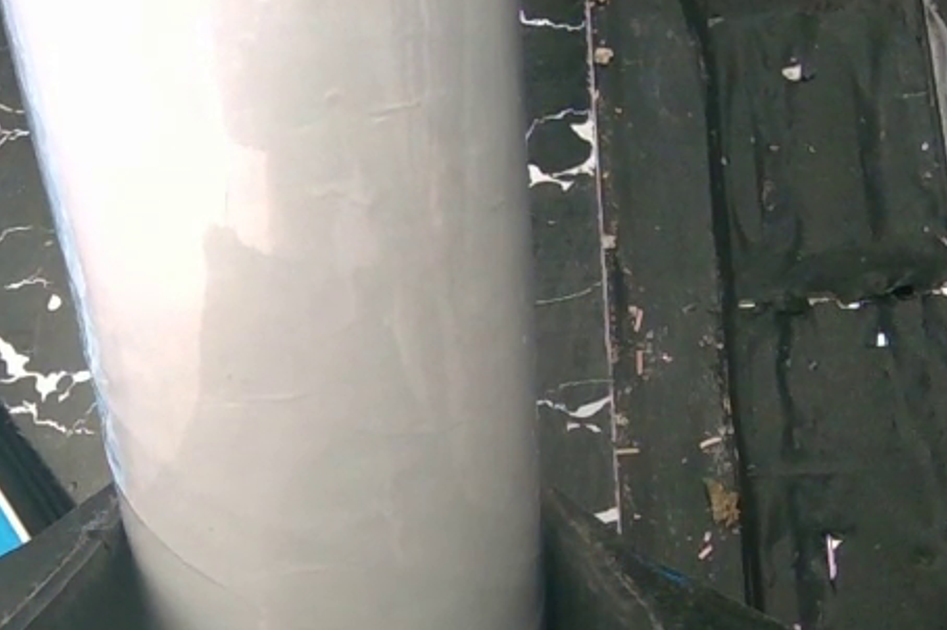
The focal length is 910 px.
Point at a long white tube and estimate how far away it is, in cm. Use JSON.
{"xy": [261, 28], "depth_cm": 8.2}
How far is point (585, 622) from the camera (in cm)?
10.8
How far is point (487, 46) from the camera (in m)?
0.091
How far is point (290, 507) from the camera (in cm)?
9.6
